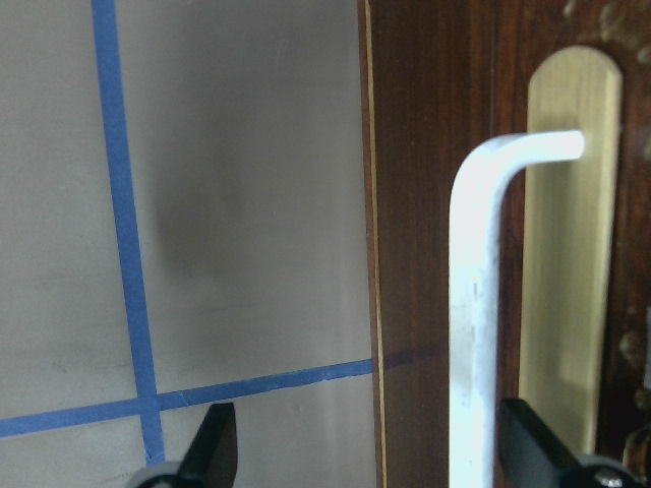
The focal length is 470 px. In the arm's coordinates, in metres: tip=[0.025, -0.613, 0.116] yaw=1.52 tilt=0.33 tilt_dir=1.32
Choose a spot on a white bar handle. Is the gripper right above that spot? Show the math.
White bar handle: pixel (484, 175)
Spot straight below the gripper: (284, 311)
Error right in the picture ~ 0.020 m
Error up in the picture ~ 0.080 m
Picture right, in the arm's axes = (cos(yaw), sin(yaw)) = (cos(1.52), sin(1.52)) = (0.051, 0.999)
Picture up, in the arm's axes = (-sin(yaw), cos(yaw)) = (-0.999, 0.051)
Move = error right * picture right + error up * picture up = 0.020 * (0.051, 0.999) + 0.080 * (-0.999, 0.051) = (-0.079, 0.024) m
New position = tip + move = (0.025, -0.613) + (-0.079, 0.024) = (-0.054, -0.589) m
Length of the move = sqrt((-0.079)**2 + 0.024**2) = 0.083 m
Lined up (within 0.02 m)? 0.083 >= 0.02, so no
